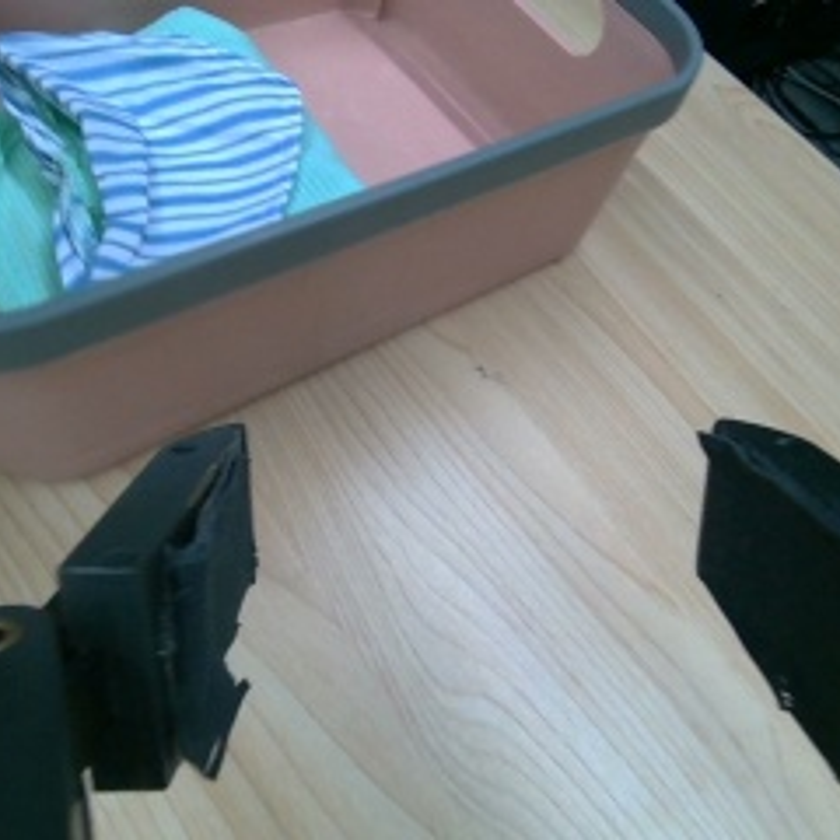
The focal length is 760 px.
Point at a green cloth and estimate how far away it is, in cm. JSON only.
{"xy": [1, 187], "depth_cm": 27.0}
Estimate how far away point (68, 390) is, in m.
0.187
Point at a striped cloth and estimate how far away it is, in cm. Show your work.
Location: (162, 120)
Opposite edges: (39, 162), (283, 77)
Span in pixels = sqrt((283 - 39)^2 + (162 - 77)^2) = 258 px
Real span: about 9.4 cm
Depth = focal length * real span / span in pixels = 760 * 9.4 / 258 = 27.7 cm
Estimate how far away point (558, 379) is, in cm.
28.6
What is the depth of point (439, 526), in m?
0.247
